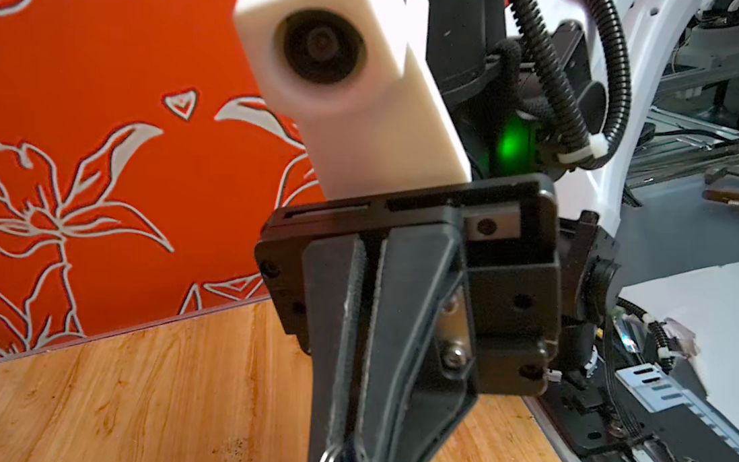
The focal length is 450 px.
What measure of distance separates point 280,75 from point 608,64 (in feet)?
0.78

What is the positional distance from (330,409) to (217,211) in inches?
23.18

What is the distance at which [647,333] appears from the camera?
18.86 inches

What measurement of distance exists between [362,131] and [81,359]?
603 millimetres

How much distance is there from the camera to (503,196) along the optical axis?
0.15 meters

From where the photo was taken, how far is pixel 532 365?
0.16 meters

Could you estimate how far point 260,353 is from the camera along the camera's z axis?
52.6 centimetres

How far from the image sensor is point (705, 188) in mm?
698

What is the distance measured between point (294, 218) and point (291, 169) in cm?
50.6

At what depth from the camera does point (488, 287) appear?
0.15m

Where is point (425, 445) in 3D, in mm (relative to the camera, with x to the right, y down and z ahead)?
(16, 59, 130)

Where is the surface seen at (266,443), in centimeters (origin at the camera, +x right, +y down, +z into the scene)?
(-9.9, 19.2, 41.0)

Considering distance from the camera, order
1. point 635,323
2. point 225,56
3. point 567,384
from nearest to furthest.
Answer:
point 567,384 < point 635,323 < point 225,56

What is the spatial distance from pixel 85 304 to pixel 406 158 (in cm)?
69.8

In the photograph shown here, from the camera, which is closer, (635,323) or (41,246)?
(635,323)

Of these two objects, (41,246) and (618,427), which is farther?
(41,246)

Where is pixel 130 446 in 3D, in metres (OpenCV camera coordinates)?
(-0.248, 0.209, 0.421)

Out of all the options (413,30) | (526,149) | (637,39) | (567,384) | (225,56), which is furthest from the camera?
(225,56)

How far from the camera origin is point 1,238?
1.942 ft

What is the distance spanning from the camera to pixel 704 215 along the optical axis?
66.0cm

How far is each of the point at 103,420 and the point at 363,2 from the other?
20.70 inches

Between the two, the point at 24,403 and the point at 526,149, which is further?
the point at 24,403

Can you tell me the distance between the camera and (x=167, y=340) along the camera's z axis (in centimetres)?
57.1
